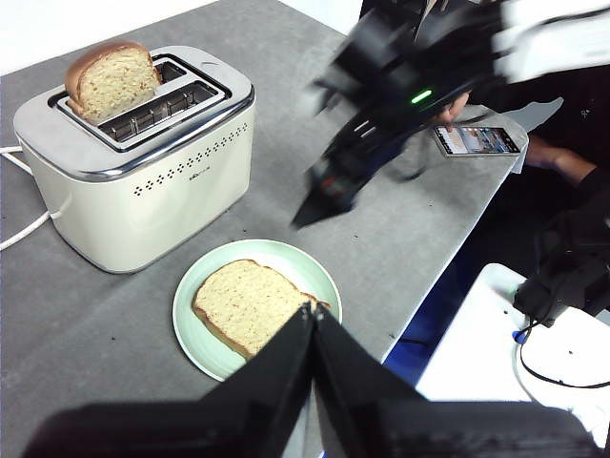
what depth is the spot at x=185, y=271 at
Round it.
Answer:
56 centimeters
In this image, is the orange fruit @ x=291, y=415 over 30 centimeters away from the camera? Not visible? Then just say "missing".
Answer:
missing
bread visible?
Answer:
yes
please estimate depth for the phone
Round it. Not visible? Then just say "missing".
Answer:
84 centimeters
